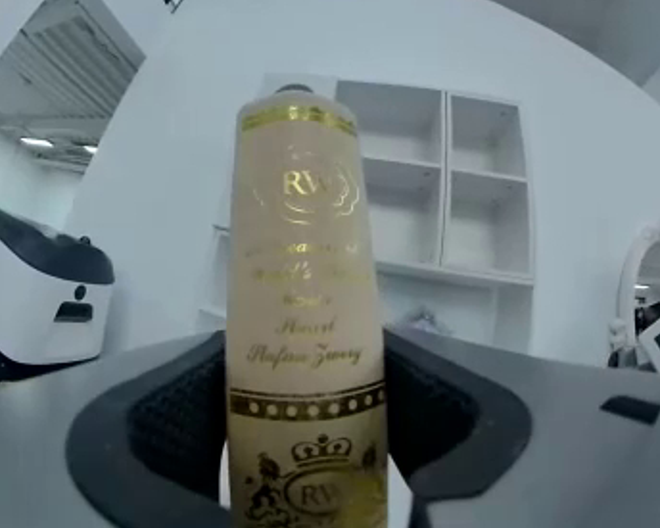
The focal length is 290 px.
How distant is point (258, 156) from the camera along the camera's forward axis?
92 millimetres

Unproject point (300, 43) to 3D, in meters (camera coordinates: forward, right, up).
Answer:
(1.278, -0.136, 1.196)

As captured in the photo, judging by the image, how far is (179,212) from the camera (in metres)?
1.181

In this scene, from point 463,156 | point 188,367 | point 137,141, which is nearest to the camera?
point 188,367

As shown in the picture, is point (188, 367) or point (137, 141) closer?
point (188, 367)

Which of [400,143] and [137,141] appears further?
[137,141]

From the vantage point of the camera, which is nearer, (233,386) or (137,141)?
(233,386)

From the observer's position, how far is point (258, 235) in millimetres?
92

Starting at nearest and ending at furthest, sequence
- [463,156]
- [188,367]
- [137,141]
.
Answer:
1. [188,367]
2. [463,156]
3. [137,141]

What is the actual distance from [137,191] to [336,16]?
1505mm

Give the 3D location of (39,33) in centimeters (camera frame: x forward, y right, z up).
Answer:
(113.3, -233.5, 172.3)

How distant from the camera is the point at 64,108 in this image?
2.254 metres

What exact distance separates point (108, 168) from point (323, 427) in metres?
1.791

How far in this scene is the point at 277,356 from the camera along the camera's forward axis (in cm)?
8.7

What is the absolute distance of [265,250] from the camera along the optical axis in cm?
9.1

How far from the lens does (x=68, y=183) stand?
3.190 m

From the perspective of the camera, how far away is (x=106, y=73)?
65.58 inches

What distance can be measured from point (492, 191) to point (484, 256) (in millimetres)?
242

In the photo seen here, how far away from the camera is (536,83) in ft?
3.770

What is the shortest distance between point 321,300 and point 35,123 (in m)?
5.460

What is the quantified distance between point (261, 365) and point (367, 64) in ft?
5.037

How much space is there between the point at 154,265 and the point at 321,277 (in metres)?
1.311

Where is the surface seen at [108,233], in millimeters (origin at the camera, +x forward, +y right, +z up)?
(1204, -1101, 106)
